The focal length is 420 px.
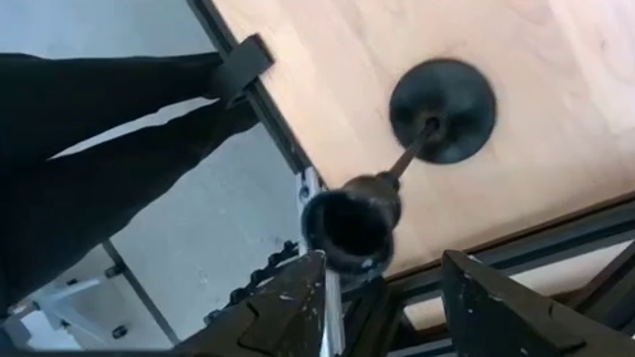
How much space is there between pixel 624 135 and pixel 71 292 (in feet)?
7.858

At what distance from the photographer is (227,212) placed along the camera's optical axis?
149.9cm

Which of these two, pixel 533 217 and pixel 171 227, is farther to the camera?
pixel 171 227

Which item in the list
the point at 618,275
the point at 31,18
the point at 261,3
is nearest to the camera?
the point at 618,275

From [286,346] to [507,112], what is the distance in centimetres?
23.5

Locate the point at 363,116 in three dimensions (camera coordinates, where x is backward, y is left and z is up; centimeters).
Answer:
(-29.9, -3.3, 4.4)

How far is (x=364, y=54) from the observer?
0.926 feet

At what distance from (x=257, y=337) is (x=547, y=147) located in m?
0.245

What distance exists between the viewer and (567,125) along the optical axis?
9.50 inches

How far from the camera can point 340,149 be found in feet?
1.041

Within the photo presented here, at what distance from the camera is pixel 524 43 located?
237 mm

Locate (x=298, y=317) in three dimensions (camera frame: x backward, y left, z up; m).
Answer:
(-0.072, 0.003, -0.024)

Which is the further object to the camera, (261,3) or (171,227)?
(171,227)

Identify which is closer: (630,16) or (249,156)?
(630,16)

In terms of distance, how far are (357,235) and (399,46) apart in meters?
0.170

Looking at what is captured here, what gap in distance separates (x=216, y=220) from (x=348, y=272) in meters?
1.454

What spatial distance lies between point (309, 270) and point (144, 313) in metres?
2.113

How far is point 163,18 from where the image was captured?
132.5 centimetres

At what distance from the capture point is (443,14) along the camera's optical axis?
0.251 m

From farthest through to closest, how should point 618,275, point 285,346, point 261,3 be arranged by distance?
point 261,3
point 618,275
point 285,346

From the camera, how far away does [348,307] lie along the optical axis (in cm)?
30.4

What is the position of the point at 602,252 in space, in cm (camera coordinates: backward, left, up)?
(-24.5, -17.6, -4.5)

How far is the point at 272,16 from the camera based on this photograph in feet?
0.996
